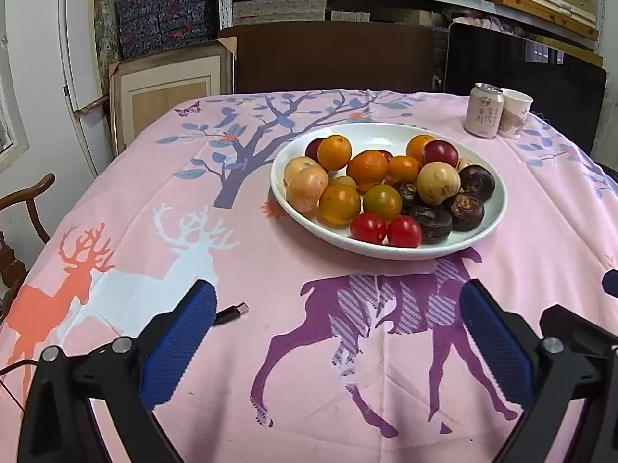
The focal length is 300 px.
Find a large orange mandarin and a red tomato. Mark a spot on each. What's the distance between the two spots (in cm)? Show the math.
Large orange mandarin: pixel (366, 167), depth ~ 29.9 cm
Red tomato: pixel (366, 228), depth ~ 23.8 cm
Difference in the image plane ~ 5.6 cm
Depth difference = 29.9 - 23.8 = 6.1 cm
Straight-line distance = sqrt(difference in the image plane**2 + depth difference**2) = sqrt(5.6**2 + 6.1**2) = 8.3 cm
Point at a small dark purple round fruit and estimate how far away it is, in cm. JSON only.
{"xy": [479, 182], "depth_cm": 28.5}
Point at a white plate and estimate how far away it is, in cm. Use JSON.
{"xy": [388, 136], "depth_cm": 41.3}
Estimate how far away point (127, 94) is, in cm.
103.5
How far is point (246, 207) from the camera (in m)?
0.31
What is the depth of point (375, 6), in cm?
108.9
